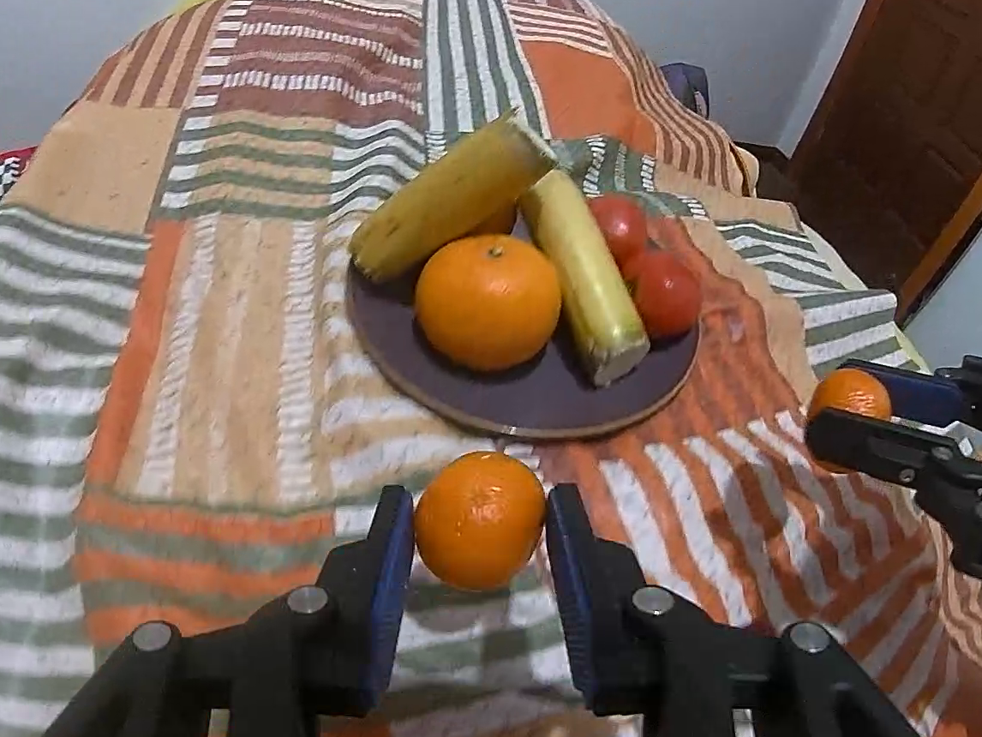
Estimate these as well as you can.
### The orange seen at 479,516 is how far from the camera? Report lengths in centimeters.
It's about 11 centimeters away.

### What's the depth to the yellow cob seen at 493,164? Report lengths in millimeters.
216 millimeters.

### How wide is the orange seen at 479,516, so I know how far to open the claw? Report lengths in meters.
0.03 meters wide.

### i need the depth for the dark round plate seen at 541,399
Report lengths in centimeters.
The camera is 24 centimeters from the dark round plate seen at 541,399.

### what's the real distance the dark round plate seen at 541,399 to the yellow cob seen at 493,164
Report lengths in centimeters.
Straight line: 11 centimeters.

